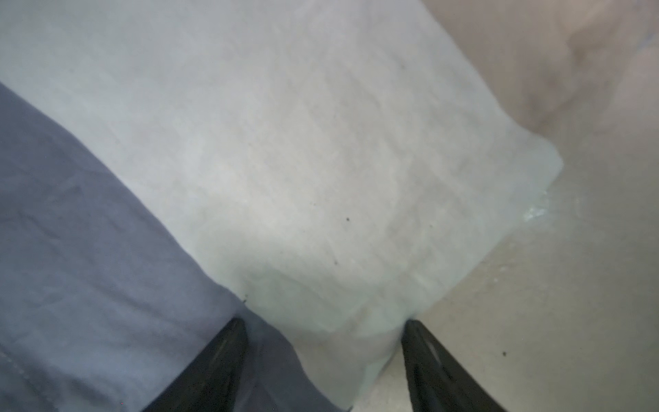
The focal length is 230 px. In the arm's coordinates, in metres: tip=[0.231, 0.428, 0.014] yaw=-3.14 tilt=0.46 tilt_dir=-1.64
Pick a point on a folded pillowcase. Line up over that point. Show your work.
Folded pillowcase: at (321, 160)
Spot straight below the gripper: (326, 332)
Offset right in the picture ≈ -0.003 m
Offset up in the picture ≈ 0.067 m
Picture right, in the arm's axes = (cos(yaw), sin(yaw)) = (cos(-3.14), sin(-3.14)) = (-1.000, -0.002)
Picture up, in the arm's axes = (-sin(yaw), cos(yaw)) = (0.002, -1.000)
Move = offset right × picture right + offset up × picture up = -0.003 × (-1.000, -0.002) + 0.067 × (0.002, -1.000) = (0.003, -0.067) m
New position = tip + move = (0.231, 0.428) + (0.003, -0.067) = (0.234, 0.361) m
Distance to move = √(0.003² + (-0.067)²) = 0.067 m
Lined up before the move (within 0.02 m)? 0.067 ≥ 0.02, so no
